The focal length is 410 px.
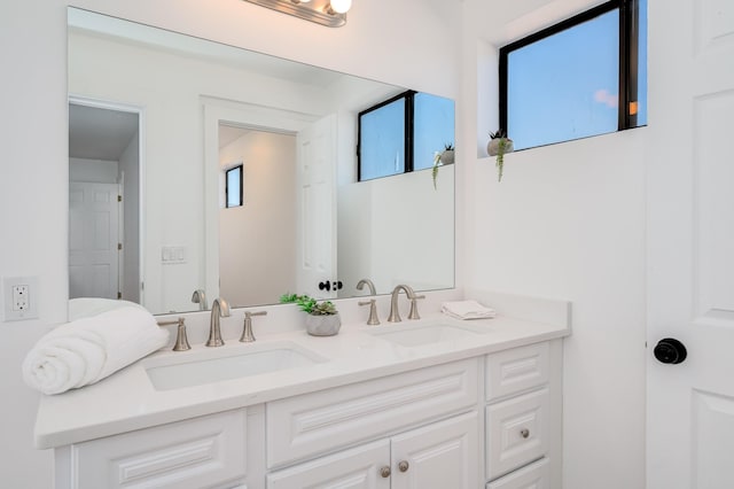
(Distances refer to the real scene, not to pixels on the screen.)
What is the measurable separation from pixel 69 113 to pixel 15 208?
0.31m

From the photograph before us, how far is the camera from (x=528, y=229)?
6.09 feet

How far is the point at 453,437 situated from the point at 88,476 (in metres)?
1.01

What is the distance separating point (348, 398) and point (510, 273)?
1117 millimetres

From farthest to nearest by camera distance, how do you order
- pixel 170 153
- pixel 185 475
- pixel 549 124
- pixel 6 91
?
pixel 549 124
pixel 170 153
pixel 6 91
pixel 185 475

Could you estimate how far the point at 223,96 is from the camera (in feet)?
4.93

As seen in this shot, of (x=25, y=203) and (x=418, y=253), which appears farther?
(x=418, y=253)

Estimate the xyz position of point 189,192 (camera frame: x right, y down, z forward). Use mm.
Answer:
(-620, -183, 1452)

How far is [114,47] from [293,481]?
1.38 metres

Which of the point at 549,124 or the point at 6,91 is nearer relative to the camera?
the point at 6,91

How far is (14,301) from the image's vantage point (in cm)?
115

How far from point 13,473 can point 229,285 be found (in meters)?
0.77

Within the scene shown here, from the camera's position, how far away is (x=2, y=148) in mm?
1136

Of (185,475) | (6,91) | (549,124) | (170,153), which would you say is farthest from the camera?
(549,124)

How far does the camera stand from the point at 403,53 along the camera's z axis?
1.92 metres

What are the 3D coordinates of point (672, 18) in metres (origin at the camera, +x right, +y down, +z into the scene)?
(0.91, -0.67, 1.24)

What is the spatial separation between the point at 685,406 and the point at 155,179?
179 cm

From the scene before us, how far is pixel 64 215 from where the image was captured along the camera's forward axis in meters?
1.22

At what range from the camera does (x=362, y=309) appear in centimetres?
181

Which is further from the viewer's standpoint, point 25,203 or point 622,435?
point 622,435

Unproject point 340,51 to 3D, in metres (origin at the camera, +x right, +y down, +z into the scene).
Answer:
(-0.11, -0.81, 1.74)

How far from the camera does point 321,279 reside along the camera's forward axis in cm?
175

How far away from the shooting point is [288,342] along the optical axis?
57.6 inches
